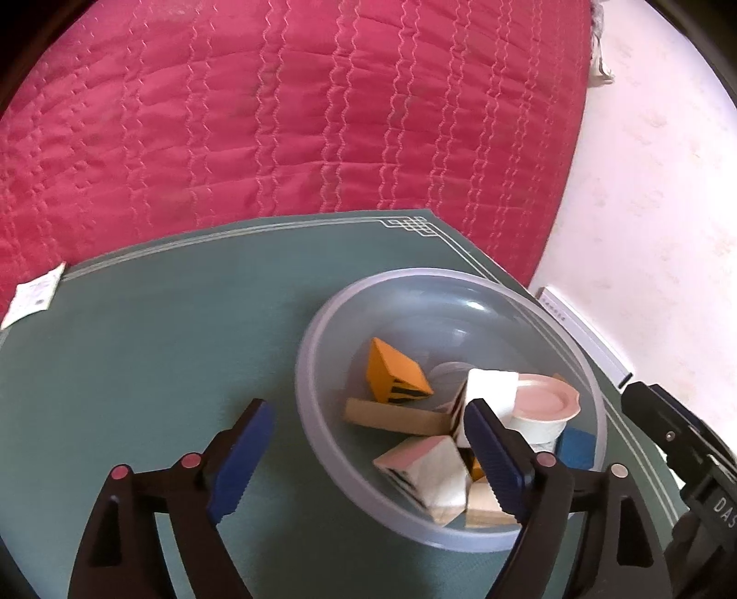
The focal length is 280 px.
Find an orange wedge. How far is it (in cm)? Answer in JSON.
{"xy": [394, 378], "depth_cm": 15.5}
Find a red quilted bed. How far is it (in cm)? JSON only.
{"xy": [277, 115], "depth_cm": 29.6}
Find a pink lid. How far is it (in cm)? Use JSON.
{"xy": [544, 410], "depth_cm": 14.4}
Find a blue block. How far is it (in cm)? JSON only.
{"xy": [576, 449], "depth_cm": 13.2}
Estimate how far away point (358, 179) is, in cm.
40.9
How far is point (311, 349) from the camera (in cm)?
16.6
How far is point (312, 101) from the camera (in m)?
0.300
